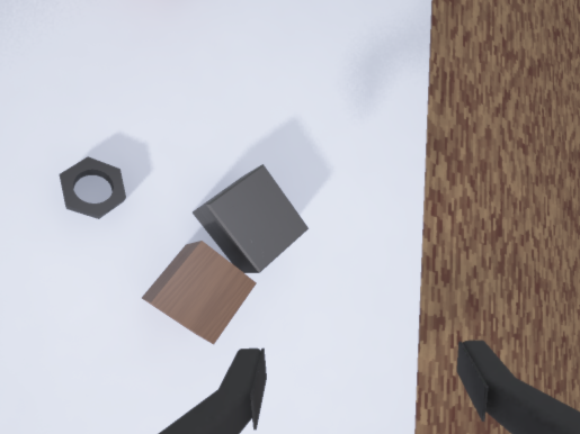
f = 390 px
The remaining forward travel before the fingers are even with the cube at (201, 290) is 6.4 centimeters.
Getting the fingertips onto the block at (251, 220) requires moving 5.0 centimeters to the left, 1.9 centimeters up and 9.3 centimeters forward.
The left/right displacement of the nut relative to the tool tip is 12.5 centimeters to the left.
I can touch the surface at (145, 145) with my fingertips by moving 11.0 centimeters to the left, 5.7 centimeters up and 11.3 centimeters forward.
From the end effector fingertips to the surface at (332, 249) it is 15.0 centimeters.
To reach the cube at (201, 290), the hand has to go left.
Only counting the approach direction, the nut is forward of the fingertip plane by 8.4 centimeters.
